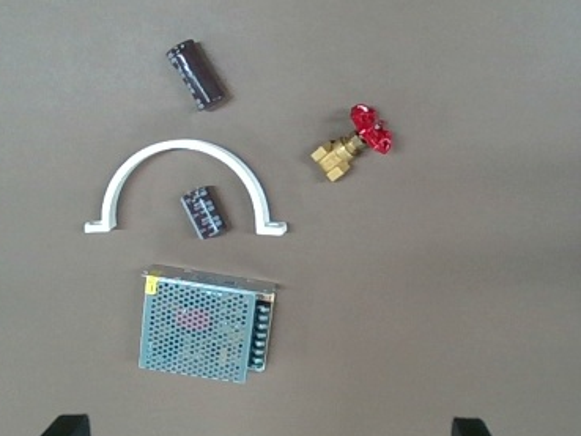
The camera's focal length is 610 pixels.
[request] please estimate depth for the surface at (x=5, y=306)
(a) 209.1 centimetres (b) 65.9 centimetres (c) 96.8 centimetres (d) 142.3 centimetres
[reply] b
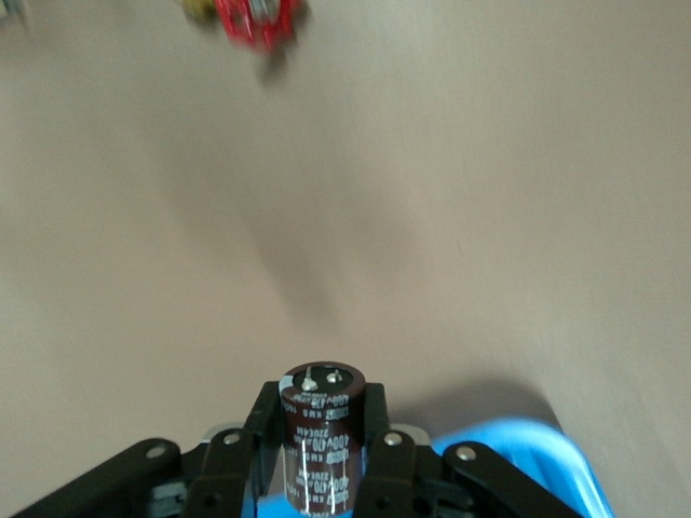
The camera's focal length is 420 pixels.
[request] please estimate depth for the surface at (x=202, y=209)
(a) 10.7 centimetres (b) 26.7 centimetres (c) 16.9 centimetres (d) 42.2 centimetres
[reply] b
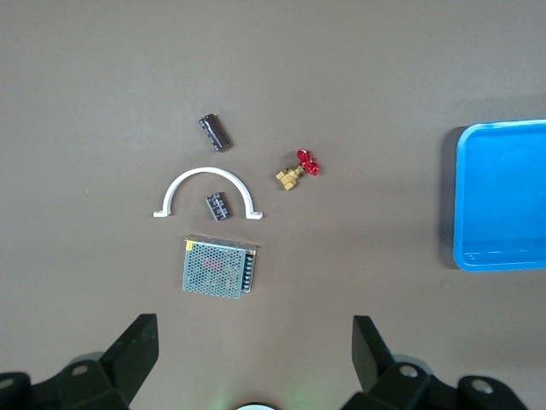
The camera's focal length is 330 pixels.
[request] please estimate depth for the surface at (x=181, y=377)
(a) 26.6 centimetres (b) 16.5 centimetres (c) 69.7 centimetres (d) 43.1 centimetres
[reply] c
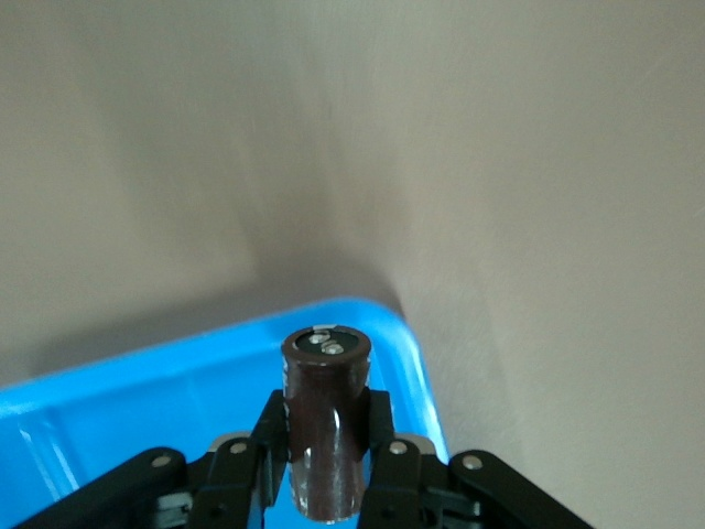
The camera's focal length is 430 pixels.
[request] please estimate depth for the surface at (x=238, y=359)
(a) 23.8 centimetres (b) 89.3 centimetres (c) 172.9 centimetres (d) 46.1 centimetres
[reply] a
